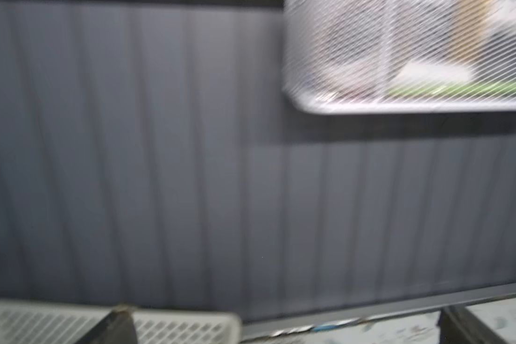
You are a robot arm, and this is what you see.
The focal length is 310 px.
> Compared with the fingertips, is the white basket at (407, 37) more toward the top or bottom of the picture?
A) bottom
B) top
B)
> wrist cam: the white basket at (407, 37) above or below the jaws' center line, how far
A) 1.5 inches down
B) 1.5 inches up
B)
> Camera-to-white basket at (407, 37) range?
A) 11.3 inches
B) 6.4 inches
A)
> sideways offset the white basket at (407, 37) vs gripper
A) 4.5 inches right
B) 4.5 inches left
A)
